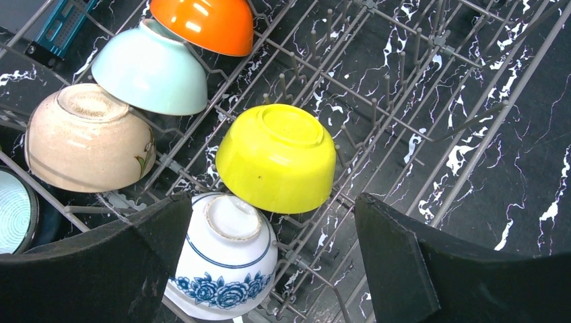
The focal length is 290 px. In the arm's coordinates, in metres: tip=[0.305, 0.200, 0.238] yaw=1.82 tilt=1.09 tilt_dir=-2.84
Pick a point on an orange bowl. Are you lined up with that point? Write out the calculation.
Orange bowl: at (213, 23)
Going straight down, the gripper lands at: (285, 209)
Error right in the image ≈ -0.073 m
Error up in the image ≈ 0.188 m
Image right, in the arm's axes = (cos(yaw), sin(yaw)) = (cos(1.82), sin(1.82)) = (-0.247, 0.969)
Image up, in the arm's axes = (-sin(yaw), cos(yaw)) = (-0.969, -0.247)
Move = error right * image right + error up * image up = -0.073 * (-0.247, 0.969) + 0.188 * (-0.969, -0.247) = (-0.164, -0.117) m
New position = tip + move = (0.305, 0.200) + (-0.164, -0.117) = (0.141, 0.083) m
Length of the move = sqrt((-0.164)^2 + (-0.117)^2) = 0.201 m
Lined up (within 0.02 m)? 0.201 >= 0.02, so no
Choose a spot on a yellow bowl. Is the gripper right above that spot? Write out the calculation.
Yellow bowl: at (276, 157)
Going straight down, the gripper lands at: (285, 209)
Error right in the image ≈ -0.005 m
Error up in the image ≈ 0.038 m
Image right, in the arm's axes = (cos(yaw), sin(yaw)) = (cos(1.82), sin(1.82)) = (-0.247, 0.969)
Image up, in the arm's axes = (-sin(yaw), cos(yaw)) = (-0.969, -0.247)
Move = error right * image right + error up * image up = -0.005 * (-0.247, 0.969) + 0.038 * (-0.969, -0.247) = (-0.036, -0.014) m
New position = tip + move = (0.305, 0.200) + (-0.036, -0.014) = (0.269, 0.186) m
Length of the move = sqrt((-0.036)^2 + (-0.014)^2) = 0.039 m
Lined up (within 0.02 m)? 0.039 >= 0.02, so no
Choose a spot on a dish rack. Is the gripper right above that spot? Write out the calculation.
Dish rack: at (435, 42)
Going straight down, the gripper lands at: (285, 209)
Error right in the image ≈ 0.195 m
Error up in the image ≈ 0.229 m
Image right, in the arm's axes = (cos(yaw), sin(yaw)) = (cos(1.82), sin(1.82)) = (-0.247, 0.969)
Image up, in the arm's axes = (-sin(yaw), cos(yaw)) = (-0.969, -0.247)
Move = error right * image right + error up * image up = 0.195 * (-0.247, 0.969) + 0.229 * (-0.969, -0.247) = (-0.270, 0.132) m
New position = tip + move = (0.305, 0.200) + (-0.270, 0.132) = (0.035, 0.332) m
Length of the move = sqrt((-0.270)^2 + 0.132^2) = 0.301 m
Lined up (within 0.02 m)? 0.301 >= 0.02, so no
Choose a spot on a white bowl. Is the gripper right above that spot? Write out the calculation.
White bowl: at (219, 286)
Going straight down, the gripper lands at: (285, 209)
Error right in the image ≈ -0.047 m
Error up in the image ≈ -0.056 m
Image right, in the arm's axes = (cos(yaw), sin(yaw)) = (cos(1.82), sin(1.82)) = (-0.247, 0.969)
Image up, in the arm's axes = (-sin(yaw), cos(yaw)) = (-0.969, -0.247)
Move = error right * image right + error up * image up = -0.047 * (-0.247, 0.969) + (-0.056) * (-0.969, -0.247) = (0.066, -0.032) m
New position = tip + move = (0.305, 0.200) + (0.066, -0.032) = (0.371, 0.168) m
Length of the move = sqrt(0.066^2 + (-0.032)^2) = 0.073 m
Lined up (within 0.02 m)? 0.073 >= 0.02, so no
